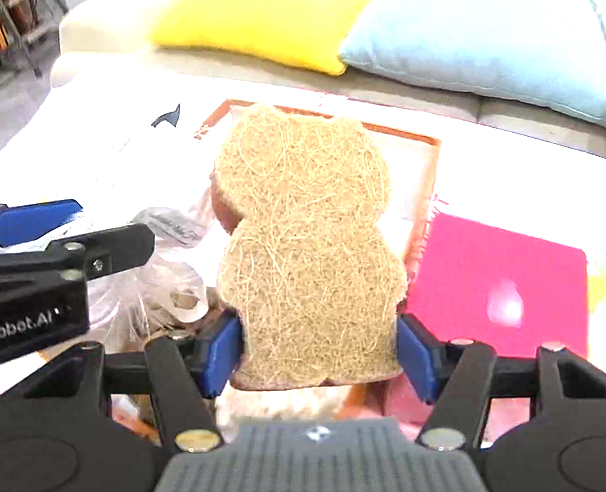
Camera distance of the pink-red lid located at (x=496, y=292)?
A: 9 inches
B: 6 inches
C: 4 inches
A
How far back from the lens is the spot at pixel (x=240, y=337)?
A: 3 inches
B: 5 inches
B
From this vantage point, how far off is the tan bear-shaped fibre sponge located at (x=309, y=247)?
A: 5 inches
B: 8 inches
A
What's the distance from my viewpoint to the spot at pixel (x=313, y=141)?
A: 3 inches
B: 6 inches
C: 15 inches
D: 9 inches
B
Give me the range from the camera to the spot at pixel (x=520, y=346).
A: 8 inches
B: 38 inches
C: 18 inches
A
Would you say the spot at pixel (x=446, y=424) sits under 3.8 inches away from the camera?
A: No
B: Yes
B
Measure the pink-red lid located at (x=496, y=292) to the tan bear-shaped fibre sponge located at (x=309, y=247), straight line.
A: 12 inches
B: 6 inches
B
